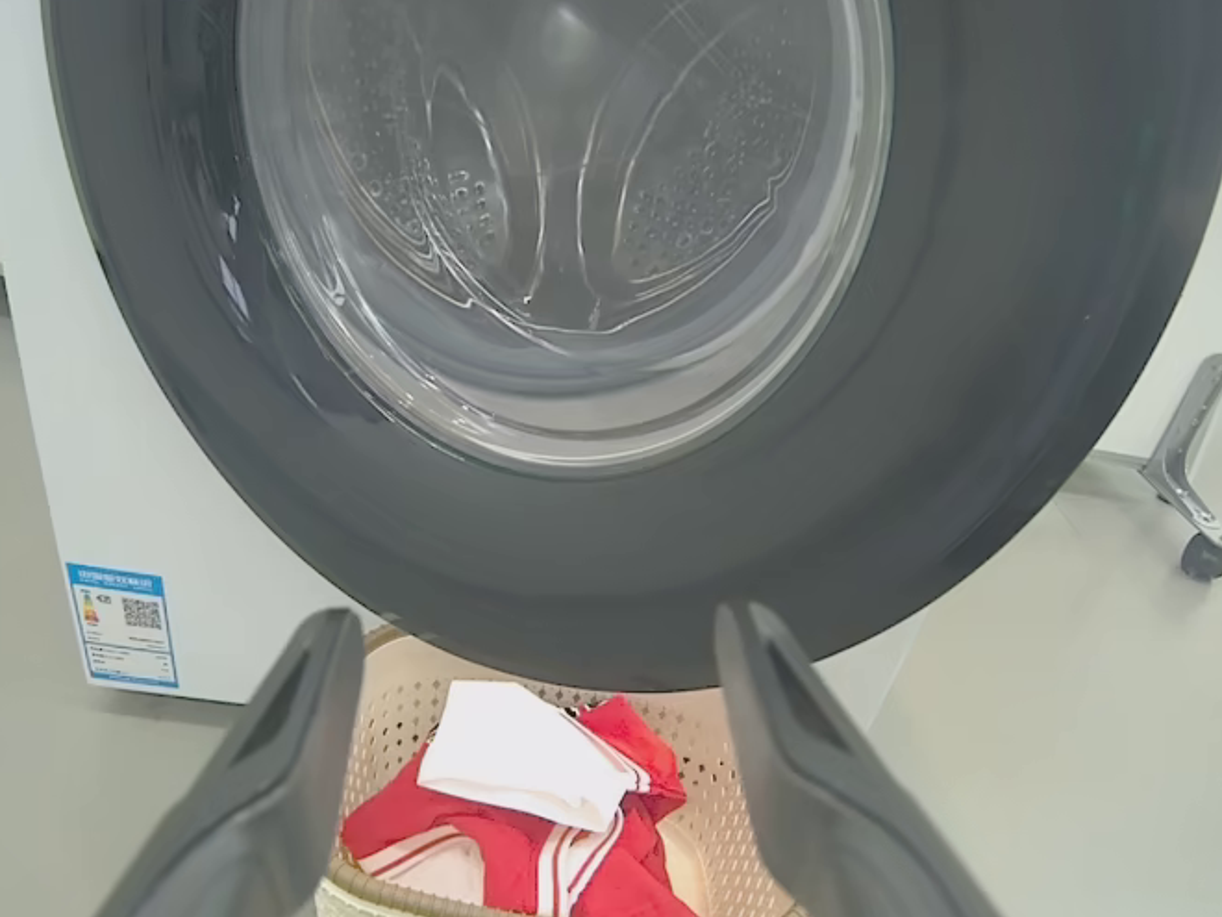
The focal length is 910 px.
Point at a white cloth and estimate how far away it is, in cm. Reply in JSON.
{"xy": [511, 756], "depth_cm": 52.9}
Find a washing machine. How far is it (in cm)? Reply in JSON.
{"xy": [602, 169], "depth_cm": 51.0}
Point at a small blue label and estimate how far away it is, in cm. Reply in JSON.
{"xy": [117, 595], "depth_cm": 61.2}
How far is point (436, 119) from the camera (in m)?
0.505
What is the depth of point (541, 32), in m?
0.478
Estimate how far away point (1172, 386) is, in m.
1.148
